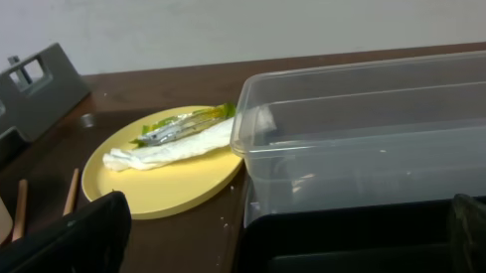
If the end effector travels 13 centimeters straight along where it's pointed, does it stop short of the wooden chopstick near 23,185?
Yes.
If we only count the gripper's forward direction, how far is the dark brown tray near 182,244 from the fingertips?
About 5.2 inches.
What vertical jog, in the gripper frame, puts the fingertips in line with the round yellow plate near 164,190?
Down 6.0 inches.
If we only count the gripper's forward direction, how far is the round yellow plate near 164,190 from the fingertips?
About 7.8 inches.
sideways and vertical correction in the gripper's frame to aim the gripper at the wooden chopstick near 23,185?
Left 11.8 inches; down 6.5 inches.
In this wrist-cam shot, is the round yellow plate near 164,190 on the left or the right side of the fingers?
Left.
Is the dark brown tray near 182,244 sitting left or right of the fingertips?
Left.
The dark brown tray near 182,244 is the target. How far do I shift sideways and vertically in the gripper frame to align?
Left 3.5 inches; down 6.2 inches.
